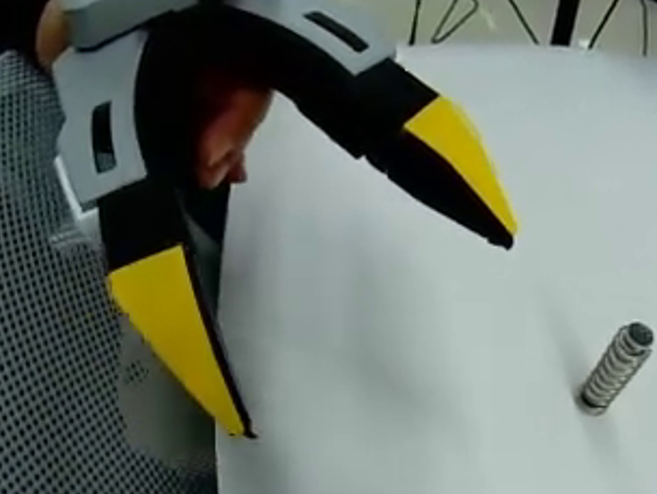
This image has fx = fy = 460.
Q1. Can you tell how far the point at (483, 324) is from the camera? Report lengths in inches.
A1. It's about 8.4 in away.

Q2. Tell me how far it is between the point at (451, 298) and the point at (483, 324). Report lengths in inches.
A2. Around 0.9 in, point to point.

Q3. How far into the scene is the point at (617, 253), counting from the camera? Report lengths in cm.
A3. Roughly 23.2 cm.

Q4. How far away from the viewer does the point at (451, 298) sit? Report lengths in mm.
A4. It's about 226 mm away.

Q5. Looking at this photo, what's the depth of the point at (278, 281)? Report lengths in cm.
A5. Somewhere near 25.5 cm.

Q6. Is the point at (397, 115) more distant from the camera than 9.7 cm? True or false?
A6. true

